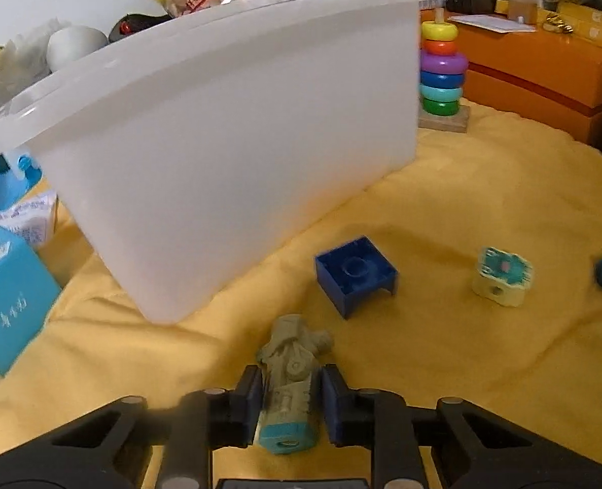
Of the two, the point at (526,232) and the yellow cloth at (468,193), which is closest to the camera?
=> The point at (526,232).
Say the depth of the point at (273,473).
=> Around 13.0 cm.
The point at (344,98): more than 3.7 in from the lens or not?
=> Yes.
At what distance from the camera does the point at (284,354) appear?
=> Around 14.9 cm.
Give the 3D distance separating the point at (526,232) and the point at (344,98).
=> Around 13.8 cm.
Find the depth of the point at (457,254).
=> Around 20.5 cm.
